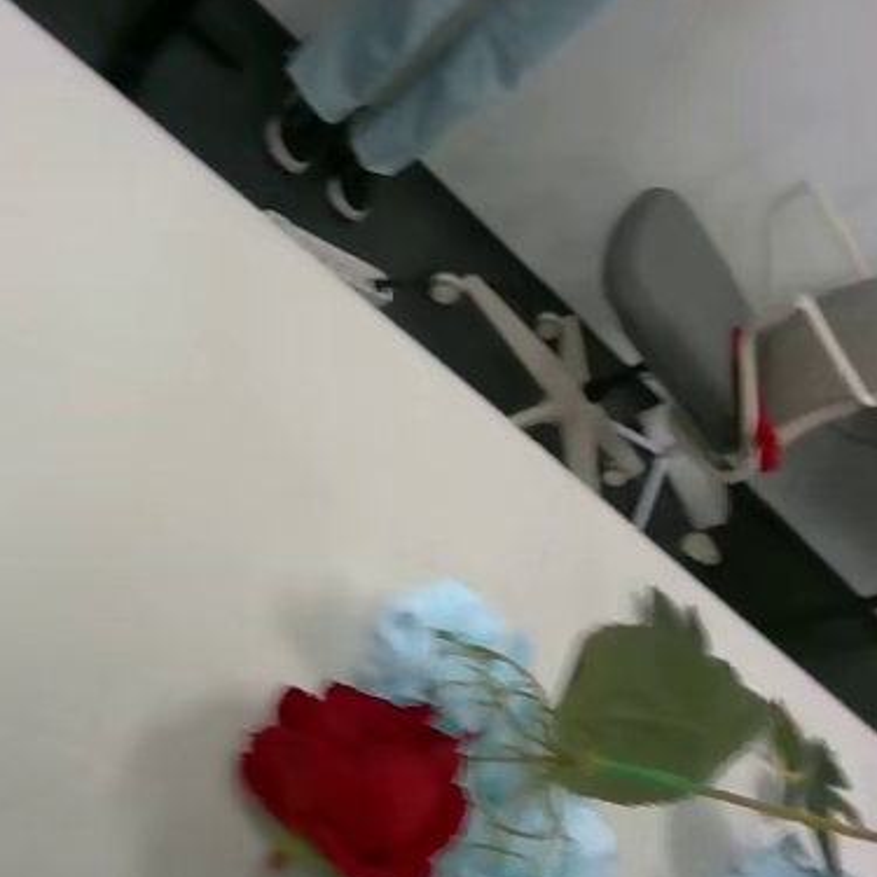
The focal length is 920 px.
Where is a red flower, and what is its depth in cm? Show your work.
Position in the image: (380, 793)
Endpoints: (280, 712), (450, 840)
Apparent size = sqrt((450 - 280)^2 + (840 - 712)^2) = 213 px
Physical size: about 7.5 cm
Depth = focal length * physical size / apparent size = 920 * 7.5 / 213 = 32.4 cm
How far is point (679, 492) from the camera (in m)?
2.541
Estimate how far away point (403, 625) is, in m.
0.386
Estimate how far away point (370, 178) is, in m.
1.881
